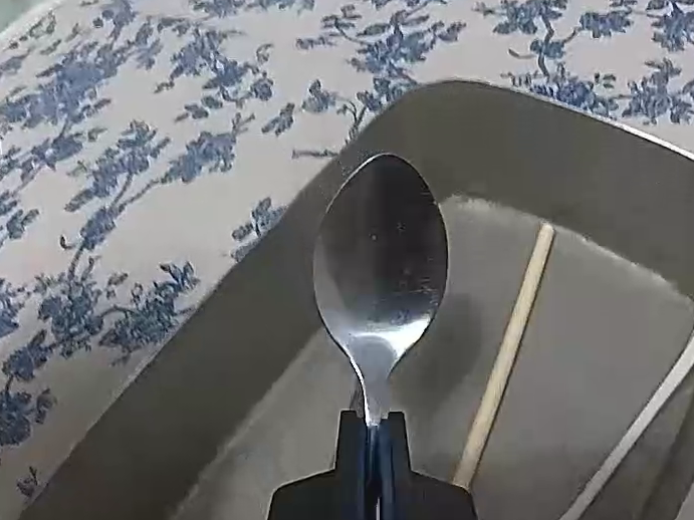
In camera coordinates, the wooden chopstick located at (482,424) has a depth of 0.176 metres.
